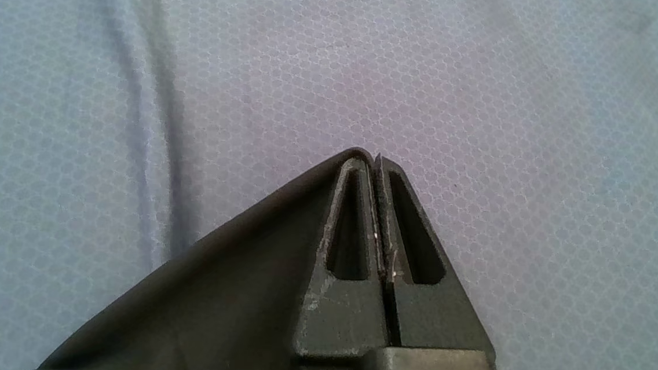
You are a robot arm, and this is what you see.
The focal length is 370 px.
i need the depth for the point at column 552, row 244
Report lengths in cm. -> ~18.6 centimetres.
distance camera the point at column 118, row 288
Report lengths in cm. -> ~17.2 centimetres.
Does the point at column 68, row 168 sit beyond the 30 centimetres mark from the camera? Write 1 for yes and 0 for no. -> 0
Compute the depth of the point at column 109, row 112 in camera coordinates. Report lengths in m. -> ~0.203 metres.
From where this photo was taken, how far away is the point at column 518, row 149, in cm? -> ~20.3 centimetres.
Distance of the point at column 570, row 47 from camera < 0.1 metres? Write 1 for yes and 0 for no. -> 0
